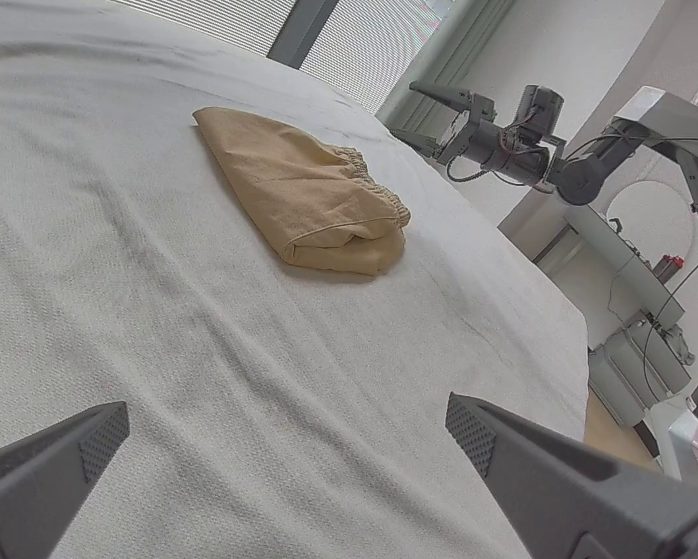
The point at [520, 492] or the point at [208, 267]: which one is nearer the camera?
point at [520, 492]

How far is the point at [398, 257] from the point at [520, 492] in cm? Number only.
40.9

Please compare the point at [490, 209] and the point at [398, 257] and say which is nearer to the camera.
point at [398, 257]

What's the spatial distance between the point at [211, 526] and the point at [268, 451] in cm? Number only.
5.5

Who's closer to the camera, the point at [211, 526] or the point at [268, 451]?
point at [211, 526]

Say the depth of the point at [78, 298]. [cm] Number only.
16.1

